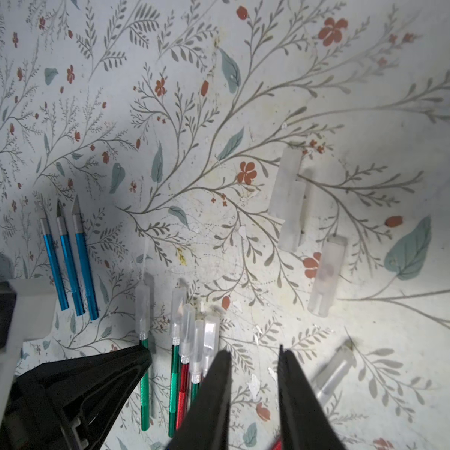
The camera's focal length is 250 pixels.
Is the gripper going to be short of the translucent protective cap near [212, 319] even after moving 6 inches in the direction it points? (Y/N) N
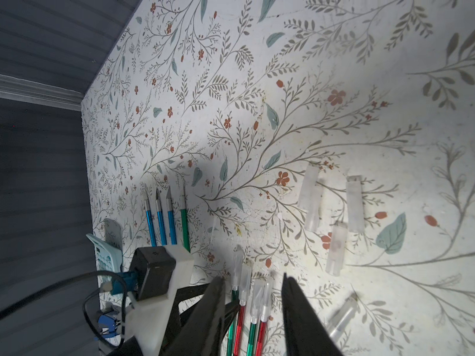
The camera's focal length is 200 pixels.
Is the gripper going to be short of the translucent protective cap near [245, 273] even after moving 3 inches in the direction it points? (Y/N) Y
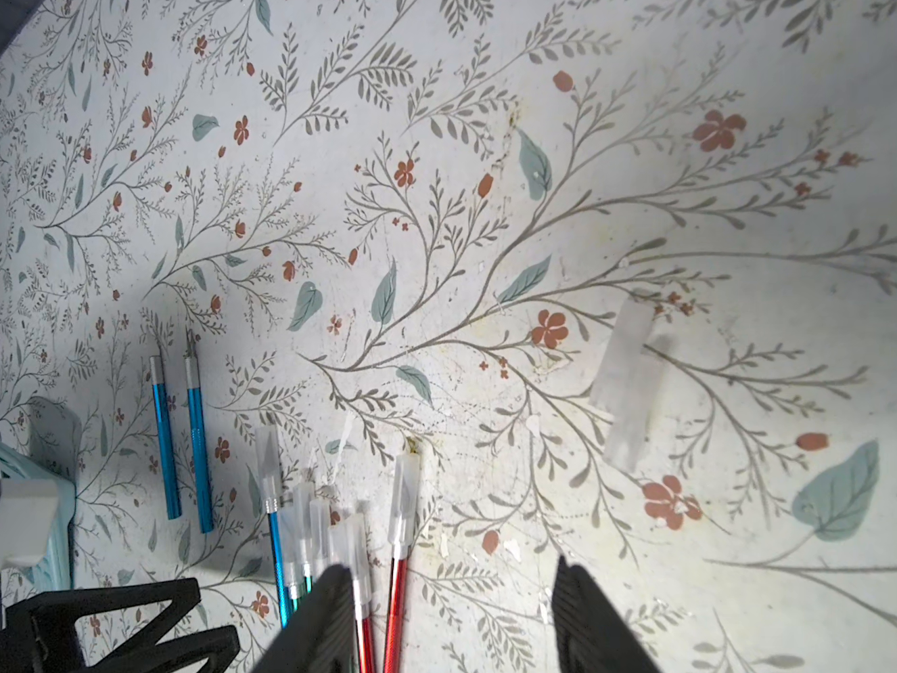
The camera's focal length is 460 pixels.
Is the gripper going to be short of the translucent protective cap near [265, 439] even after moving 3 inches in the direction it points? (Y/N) Y
